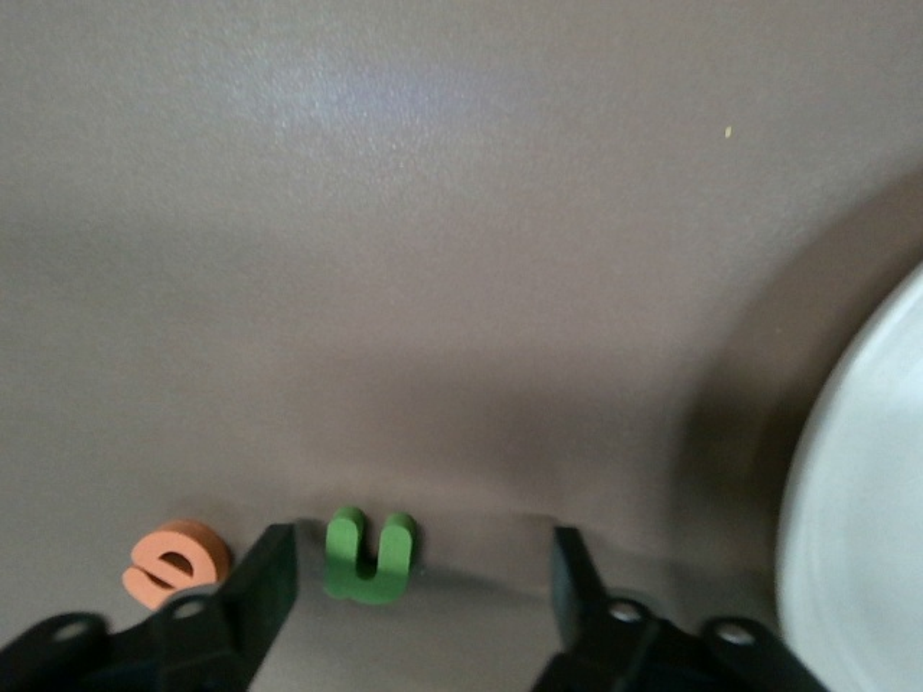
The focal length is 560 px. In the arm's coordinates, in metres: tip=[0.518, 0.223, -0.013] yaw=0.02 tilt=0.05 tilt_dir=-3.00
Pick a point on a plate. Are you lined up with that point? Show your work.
Plate: pixel (851, 539)
Where the gripper would land: (428, 551)
Gap right in the picture ≈ 0.109 m
Gap up in the picture ≈ 0.013 m
Picture right, in the arm's axes = (cos(yaw), sin(yaw)) = (cos(0.02), sin(0.02)) = (1.000, 0.020)
Picture up, in the arm's axes = (-sin(yaw), cos(yaw)) = (-0.020, 1.000)
Move = gap right × picture right + gap up × picture up = 0.109 × (1.000, 0.020) + 0.013 × (-0.020, 1.000) = (0.109, 0.015) m
Goal = tip + move = (0.518, 0.223) + (0.109, 0.015) = (0.627, 0.238) m
Length of the move = √(0.109² + 0.015²) = 0.110 m
Lined up (within 0.02 m)? 0.110 ≥ 0.02, so no
